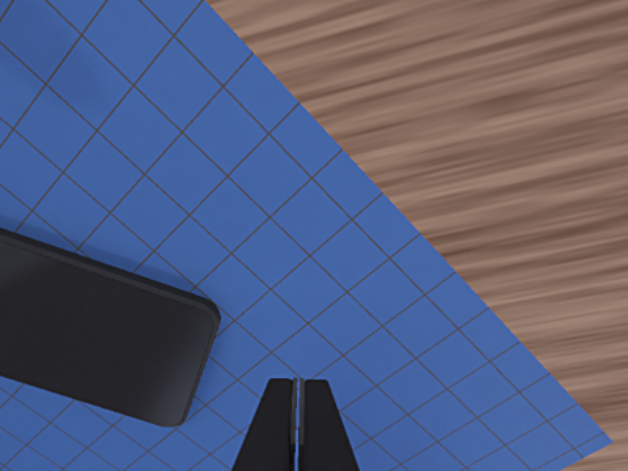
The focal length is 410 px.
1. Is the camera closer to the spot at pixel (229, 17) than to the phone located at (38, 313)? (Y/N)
Y
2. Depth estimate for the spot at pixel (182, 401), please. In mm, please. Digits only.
192
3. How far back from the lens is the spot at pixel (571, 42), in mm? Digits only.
144
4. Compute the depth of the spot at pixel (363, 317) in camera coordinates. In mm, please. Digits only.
184
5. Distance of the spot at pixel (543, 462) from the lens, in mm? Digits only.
214
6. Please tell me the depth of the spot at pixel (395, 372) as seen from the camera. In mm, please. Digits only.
195
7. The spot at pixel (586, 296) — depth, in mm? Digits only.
180
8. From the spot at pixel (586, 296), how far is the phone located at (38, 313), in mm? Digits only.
237
